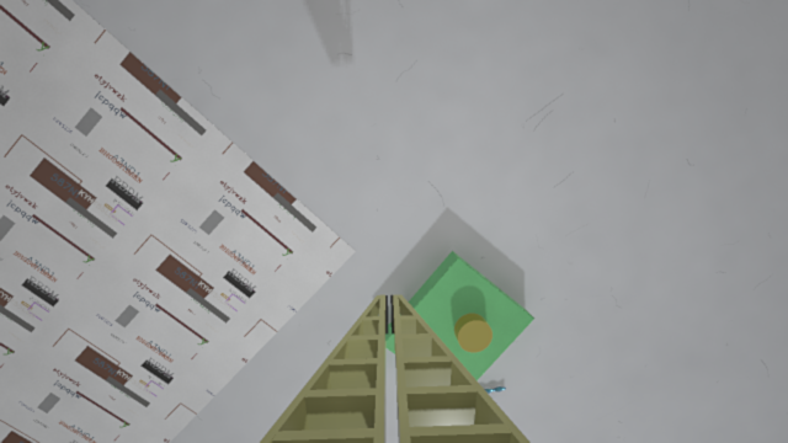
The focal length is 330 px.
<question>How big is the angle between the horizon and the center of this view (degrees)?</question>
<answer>77 degrees</answer>
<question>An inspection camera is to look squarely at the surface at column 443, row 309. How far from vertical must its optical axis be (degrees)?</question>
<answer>0 degrees</answer>
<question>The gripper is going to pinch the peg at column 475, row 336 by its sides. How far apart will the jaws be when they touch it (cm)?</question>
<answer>2.0 centimeters</answer>
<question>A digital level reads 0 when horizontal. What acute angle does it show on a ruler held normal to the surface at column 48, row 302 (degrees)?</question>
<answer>90 degrees</answer>
